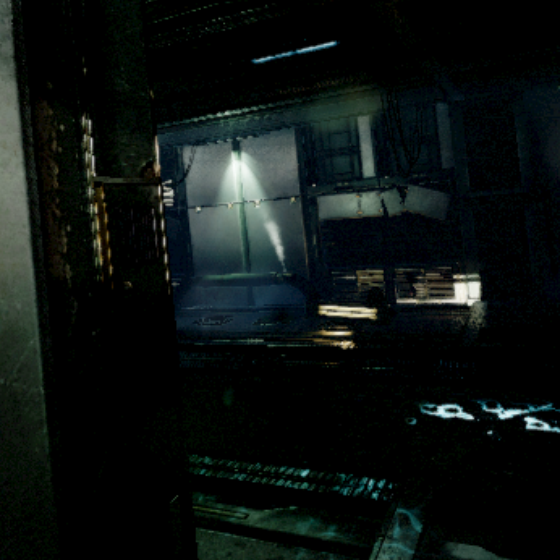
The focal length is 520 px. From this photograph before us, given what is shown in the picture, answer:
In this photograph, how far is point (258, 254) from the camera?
43.8 ft

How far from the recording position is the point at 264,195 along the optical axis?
13.0m

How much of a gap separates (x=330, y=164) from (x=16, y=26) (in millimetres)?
11258

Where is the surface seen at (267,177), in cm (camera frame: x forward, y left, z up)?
(1282, 30, 267)

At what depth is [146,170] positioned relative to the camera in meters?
1.63

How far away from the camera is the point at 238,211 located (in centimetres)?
1336

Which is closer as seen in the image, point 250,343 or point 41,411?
point 41,411

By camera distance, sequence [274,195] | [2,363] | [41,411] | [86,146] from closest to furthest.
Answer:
[2,363] → [41,411] → [86,146] → [274,195]

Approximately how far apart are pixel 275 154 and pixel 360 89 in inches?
174

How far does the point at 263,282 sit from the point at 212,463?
24.1ft

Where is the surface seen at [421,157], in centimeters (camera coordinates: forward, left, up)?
(1115, -317, 278)

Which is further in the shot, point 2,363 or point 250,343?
point 250,343

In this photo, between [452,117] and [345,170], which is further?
[345,170]

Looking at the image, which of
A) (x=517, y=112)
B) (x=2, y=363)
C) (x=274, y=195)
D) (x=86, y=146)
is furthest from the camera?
(x=274, y=195)

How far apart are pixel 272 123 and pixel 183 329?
16.5ft

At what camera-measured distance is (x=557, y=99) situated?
979 centimetres

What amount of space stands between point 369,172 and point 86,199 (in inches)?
427

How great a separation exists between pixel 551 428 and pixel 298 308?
263 inches

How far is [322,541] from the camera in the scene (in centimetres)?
427

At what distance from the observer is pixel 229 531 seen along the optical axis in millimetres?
4595

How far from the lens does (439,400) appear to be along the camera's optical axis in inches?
307

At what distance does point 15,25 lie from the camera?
46.9 inches

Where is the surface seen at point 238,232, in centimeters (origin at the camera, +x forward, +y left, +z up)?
(1347, 106, 134)
